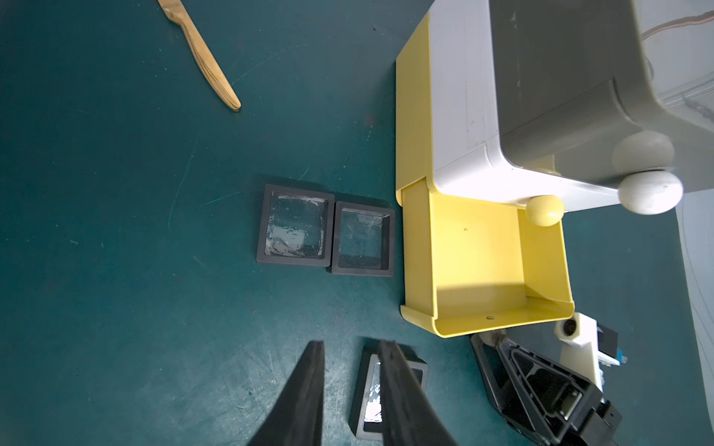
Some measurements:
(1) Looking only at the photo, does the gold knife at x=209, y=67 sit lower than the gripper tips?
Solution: No.
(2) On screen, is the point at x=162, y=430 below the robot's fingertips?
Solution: Yes.
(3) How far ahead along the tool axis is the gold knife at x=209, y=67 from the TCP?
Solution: Ignoring sideways offset, the gold knife at x=209, y=67 is ahead of the fingertips along the approach axis by 21.8 centimetres.
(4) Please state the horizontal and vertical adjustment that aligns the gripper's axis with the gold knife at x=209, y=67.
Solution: Aligning the claw with the gold knife at x=209, y=67 in the tool frame takes 14.1 centimetres to the left and 10.1 centimetres up.
